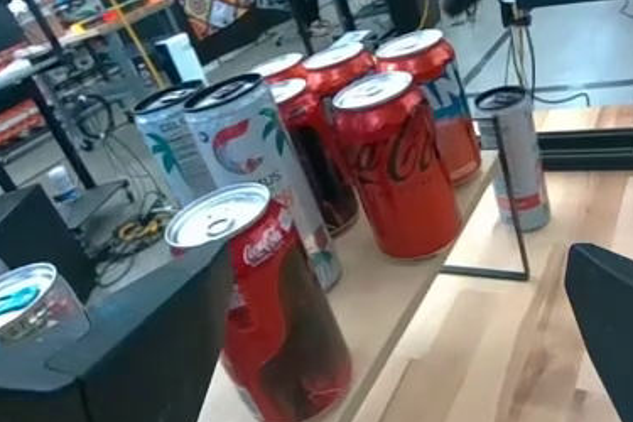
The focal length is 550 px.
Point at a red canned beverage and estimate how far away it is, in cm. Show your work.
Position in the image: (287, 367)
Edge pixels: (212, 192), (313, 415)
Size in the image = √((313 − 212)² + (415 − 192)²) = 245 px
Real size ≈ 12.8 cm
Distance from the camera = focal length × real size / size in the image = 550 × 12.8 / 245 = 28.7 cm
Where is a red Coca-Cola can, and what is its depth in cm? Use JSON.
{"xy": [385, 125], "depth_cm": 34.9}
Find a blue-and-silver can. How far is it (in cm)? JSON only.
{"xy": [26, 302], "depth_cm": 22.6}
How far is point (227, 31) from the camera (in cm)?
567.7
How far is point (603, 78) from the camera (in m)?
2.855
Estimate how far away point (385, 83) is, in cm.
36.3
